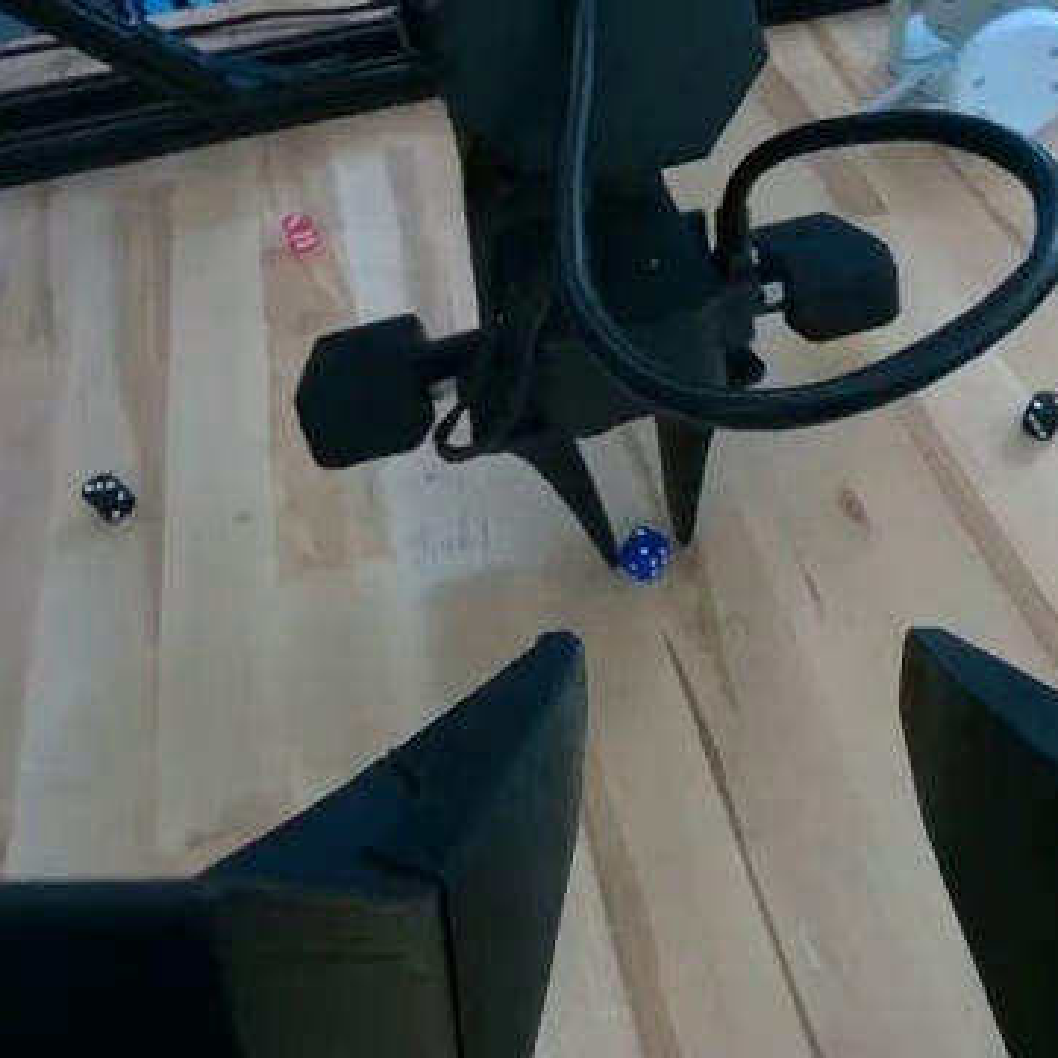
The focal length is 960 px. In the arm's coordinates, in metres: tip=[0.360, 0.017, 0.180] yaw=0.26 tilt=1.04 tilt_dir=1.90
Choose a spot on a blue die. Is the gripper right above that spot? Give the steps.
Blue die: pixel (650, 548)
Going straight down, the gripper lands at: (792, 1037)
Gap right in the image ≈ -0.039 m
Gap up in the image ≈ 0.158 m
Image right, in the arm's axes = (cos(yaw), sin(yaw)) = (cos(0.26), sin(0.26)) = (0.966, 0.257)
Image up, in the arm's axes = (-sin(yaw), cos(yaw)) = (-0.257, 0.966)
Move = gap right * image right + gap up * image up = -0.039 * (0.966, 0.257) + 0.158 * (-0.257, 0.966) = (-0.078, 0.143) m
Target = tip + move = (0.360, 0.017) + (-0.078, 0.143) = (0.282, 0.160) m
Length of the move = sqrt((-0.078)^2 + 0.143^2) = 0.163 m
Lined up (within 0.02 m)? 0.163 >= 0.02, so no
